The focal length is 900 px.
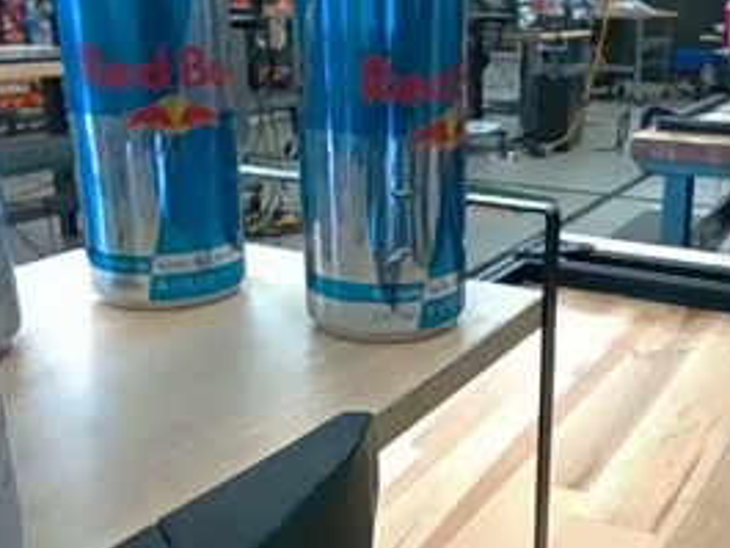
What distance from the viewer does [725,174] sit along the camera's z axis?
1.829 m

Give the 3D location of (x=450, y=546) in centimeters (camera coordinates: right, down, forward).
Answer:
(4.3, 13.4, 43.6)

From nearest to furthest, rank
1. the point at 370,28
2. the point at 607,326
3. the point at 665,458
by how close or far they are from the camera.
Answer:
the point at 370,28 < the point at 665,458 < the point at 607,326

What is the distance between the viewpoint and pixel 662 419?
549 mm

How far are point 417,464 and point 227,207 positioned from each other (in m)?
0.240

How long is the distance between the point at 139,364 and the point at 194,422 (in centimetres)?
4.7

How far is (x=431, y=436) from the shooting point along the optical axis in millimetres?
552

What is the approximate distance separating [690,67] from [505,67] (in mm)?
1035

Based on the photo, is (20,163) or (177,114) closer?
(177,114)

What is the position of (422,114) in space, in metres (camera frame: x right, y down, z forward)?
(0.018, -0.048, 0.271)

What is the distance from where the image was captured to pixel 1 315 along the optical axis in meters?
0.294

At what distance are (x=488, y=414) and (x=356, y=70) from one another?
35.4 centimetres

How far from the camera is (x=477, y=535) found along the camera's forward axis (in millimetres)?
444

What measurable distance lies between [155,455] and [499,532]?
260mm

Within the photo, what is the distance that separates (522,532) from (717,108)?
2095mm

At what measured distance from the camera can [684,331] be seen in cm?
69.4

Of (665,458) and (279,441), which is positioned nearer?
(279,441)

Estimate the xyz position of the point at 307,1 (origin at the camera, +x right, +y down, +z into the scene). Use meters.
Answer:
(-0.015, -0.079, 0.271)

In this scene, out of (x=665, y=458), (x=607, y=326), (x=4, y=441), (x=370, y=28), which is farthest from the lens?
(x=607, y=326)

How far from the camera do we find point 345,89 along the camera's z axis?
27.0cm

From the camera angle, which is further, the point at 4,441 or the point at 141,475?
the point at 141,475

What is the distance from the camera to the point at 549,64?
4679mm

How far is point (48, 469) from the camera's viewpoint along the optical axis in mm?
228
